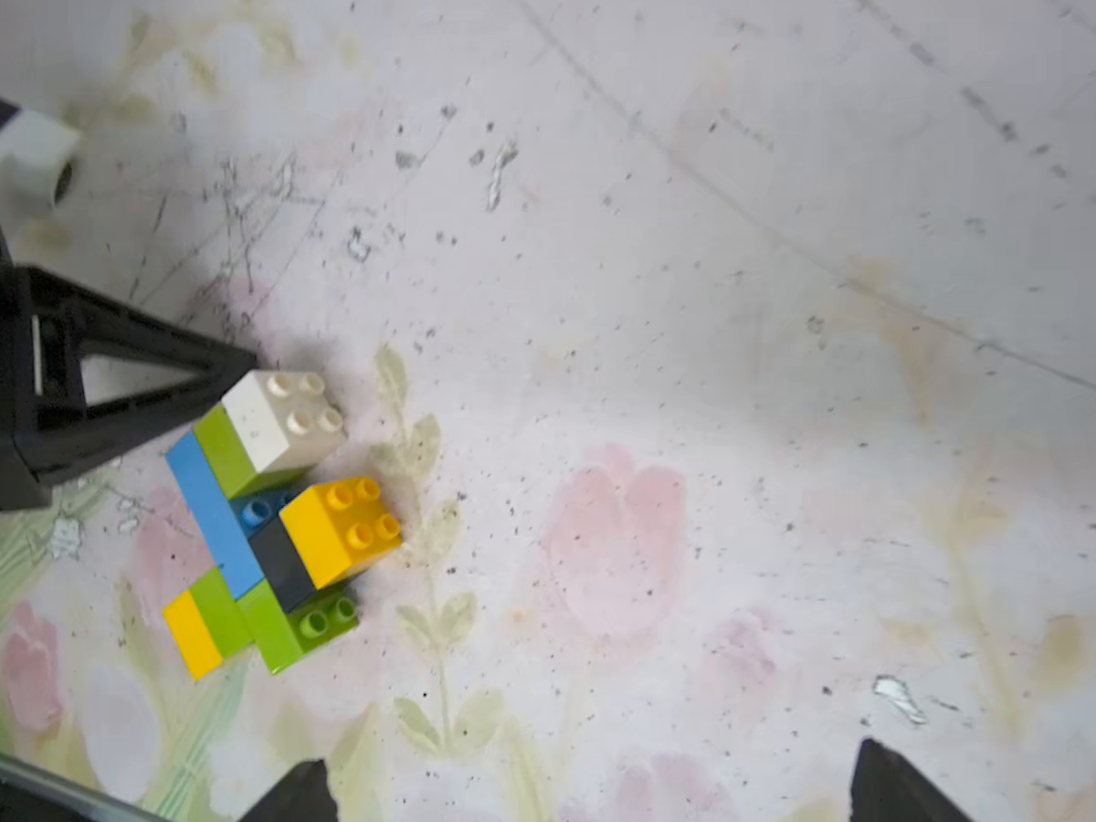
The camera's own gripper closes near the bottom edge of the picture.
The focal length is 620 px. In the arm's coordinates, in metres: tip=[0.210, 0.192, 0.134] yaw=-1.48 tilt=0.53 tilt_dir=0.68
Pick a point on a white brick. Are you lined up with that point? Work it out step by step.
White brick: at (282, 414)
Where the gripper would land: (706, 592)
Offset right in the picture ≈ -0.160 m
Offset up in the picture ≈ 0.059 m
Picture right, in the arm's axes = (cos(yaw), sin(yaw)) = (cos(-1.48), sin(-1.48)) = (0.091, -0.996)
Picture up, in the arm's axes = (-sin(yaw), cos(yaw)) = (0.996, 0.091)
Move = offset right · picture right + offset up · picture up = -0.160 · (0.091, -0.996) + 0.059 · (0.996, 0.091) = (0.044, 0.165) m
Target = tip + move = (0.210, 0.192) + (0.044, 0.165) = (0.254, 0.357) m
Length of the move = √(0.044² + 0.165²) = 0.171 m
Lined up (within 0.02 m)? 0.171 ≥ 0.02, so no
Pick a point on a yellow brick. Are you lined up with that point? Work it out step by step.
Yellow brick: at (342, 527)
Where the gripper would land: (706, 592)
Offset right in the picture ≈ -0.132 m
Offset up in the picture ≈ 0.019 m
Picture right, in the arm's axes = (cos(yaw), sin(yaw)) = (cos(-1.48), sin(-1.48)) = (0.091, -0.996)
Picture up, in the arm's axes = (-sin(yaw), cos(yaw)) = (0.996, 0.091)
Move = offset right · picture right + offset up · picture up = -0.132 · (0.091, -0.996) + 0.019 · (0.996, 0.091) = (0.007, 0.133) m
Target = tip + move = (0.210, 0.192) + (0.007, 0.133) = (0.217, 0.325) m
Length of the move = √(0.007² + 0.133²) = 0.133 m
Lined up (within 0.02 m)? 0.133 ≥ 0.02, so no
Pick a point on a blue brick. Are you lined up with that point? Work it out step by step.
Blue brick: at (216, 512)
Where the gripper would land: (706, 592)
Offset right in the picture ≈ -0.190 m
Offset up in the picture ≈ 0.021 m
Picture right, in the arm's axes = (cos(yaw), sin(yaw)) = (cos(-1.48), sin(-1.48)) = (0.091, -0.996)
Picture up, in the arm's axes = (-sin(yaw), cos(yaw)) = (0.996, 0.091)
Move = offset right · picture right + offset up · picture up = -0.190 · (0.091, -0.996) + 0.021 · (0.996, 0.091) = (0.004, 0.191) m
Target = tip + move = (0.210, 0.192) + (0.004, 0.191) = (0.214, 0.383) m
Length of the move = √(0.004² + 0.191²) = 0.191 m
Lined up (within 0.02 m)? 0.191 ≥ 0.02, so no
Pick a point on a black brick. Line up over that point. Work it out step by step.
Black brick: at (286, 565)
Where the gripper would land: (706, 592)
Offset right in the picture ≈ -0.156 m
Offset up in the picture ≈ 0.004 m
Picture right, in the arm's axes = (cos(yaw), sin(yaw)) = (cos(-1.48), sin(-1.48)) = (0.091, -0.996)
Picture up, in the arm's axes = (-sin(yaw), cos(yaw)) = (0.996, 0.091)
Move = offset right · picture right + offset up · picture up = -0.156 · (0.091, -0.996) + 0.004 · (0.996, 0.091) = (-0.010, 0.156) m
Target = tip + move = (0.210, 0.192) + (-0.010, 0.156) = (0.200, 0.348) m
Length of the move = √((-0.010)² + 0.156²) = 0.156 m
Lined up before the move (within 0.02 m)? 0.156 ≥ 0.02, so no
